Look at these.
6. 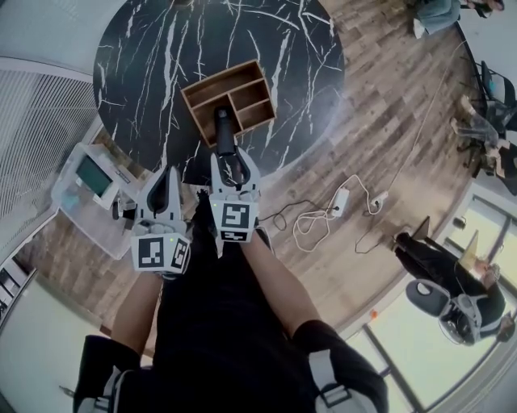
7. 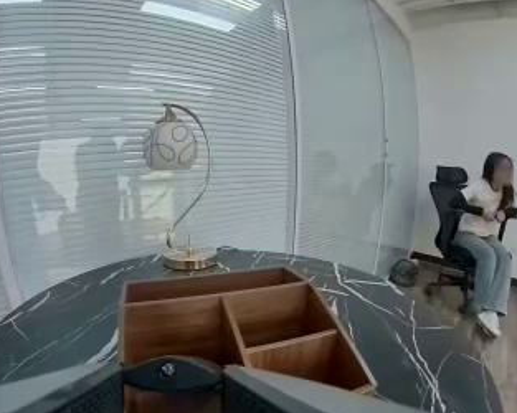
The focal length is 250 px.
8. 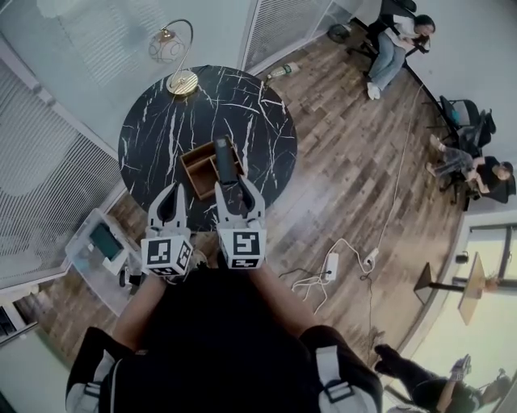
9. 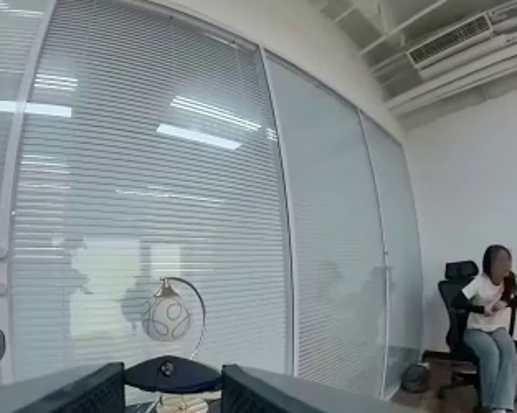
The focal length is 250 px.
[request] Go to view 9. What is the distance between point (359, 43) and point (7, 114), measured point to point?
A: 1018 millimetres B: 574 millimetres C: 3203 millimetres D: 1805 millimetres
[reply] C
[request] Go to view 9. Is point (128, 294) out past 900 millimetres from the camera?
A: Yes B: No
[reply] B
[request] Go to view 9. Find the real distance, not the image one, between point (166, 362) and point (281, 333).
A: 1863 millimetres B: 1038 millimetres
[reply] B
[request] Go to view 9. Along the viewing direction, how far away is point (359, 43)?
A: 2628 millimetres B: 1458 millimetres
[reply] A
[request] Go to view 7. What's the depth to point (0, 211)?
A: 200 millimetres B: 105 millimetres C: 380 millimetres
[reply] C
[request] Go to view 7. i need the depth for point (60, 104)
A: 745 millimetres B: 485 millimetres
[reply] B
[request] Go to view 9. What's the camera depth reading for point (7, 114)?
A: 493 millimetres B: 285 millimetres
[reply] A
